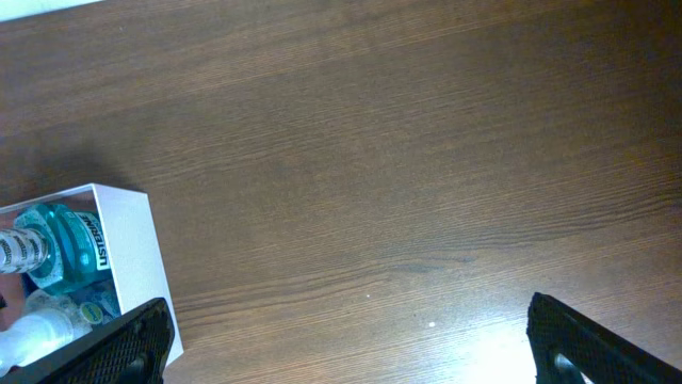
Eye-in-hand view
Where does the teal mouthwash bottle sit, left or right, with respect to the gripper? Reply in plain English.
Going by the photo, left.
Please estimate how far the teal mouthwash bottle lies ahead of the gripper tips along its pointing axis. Reply in plain English.
Close to 15.9 cm.
